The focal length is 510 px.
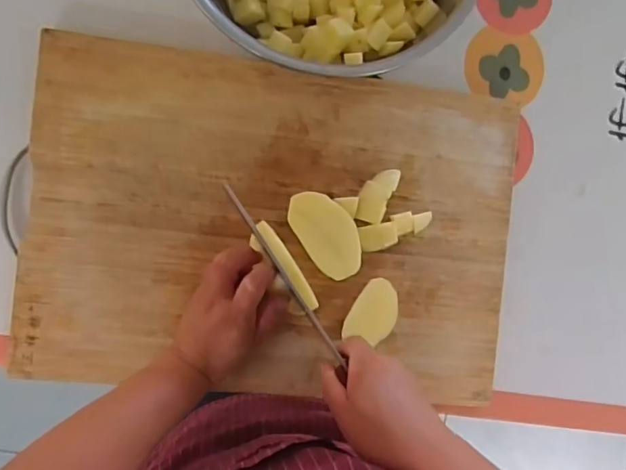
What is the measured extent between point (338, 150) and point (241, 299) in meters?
0.19

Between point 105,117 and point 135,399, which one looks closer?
point 135,399

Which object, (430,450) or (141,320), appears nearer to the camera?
(430,450)

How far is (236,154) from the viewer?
0.53 m

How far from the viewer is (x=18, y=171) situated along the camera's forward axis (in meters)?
0.51

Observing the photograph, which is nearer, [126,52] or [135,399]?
[135,399]

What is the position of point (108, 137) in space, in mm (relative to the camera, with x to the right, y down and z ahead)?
(-202, -97, 511)

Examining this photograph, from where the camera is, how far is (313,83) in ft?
1.78

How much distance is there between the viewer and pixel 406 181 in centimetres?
55.3

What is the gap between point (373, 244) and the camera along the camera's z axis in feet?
1.77

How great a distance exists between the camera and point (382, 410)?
383 mm

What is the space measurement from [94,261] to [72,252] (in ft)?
0.07

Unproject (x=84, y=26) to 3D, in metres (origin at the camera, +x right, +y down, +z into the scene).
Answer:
(-0.246, -0.225, 0.556)

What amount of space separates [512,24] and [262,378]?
49.3cm

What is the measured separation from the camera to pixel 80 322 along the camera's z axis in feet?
1.68

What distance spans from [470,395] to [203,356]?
303 mm

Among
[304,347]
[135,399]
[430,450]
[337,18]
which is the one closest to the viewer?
[430,450]

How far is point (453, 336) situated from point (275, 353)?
19.7 centimetres

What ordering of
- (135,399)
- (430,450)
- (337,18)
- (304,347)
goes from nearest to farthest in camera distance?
(430,450), (135,399), (337,18), (304,347)

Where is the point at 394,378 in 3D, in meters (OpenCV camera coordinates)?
(0.064, 0.111, 0.397)

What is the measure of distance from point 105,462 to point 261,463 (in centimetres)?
11.5

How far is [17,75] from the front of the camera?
53.6 cm

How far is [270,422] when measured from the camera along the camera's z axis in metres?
0.58
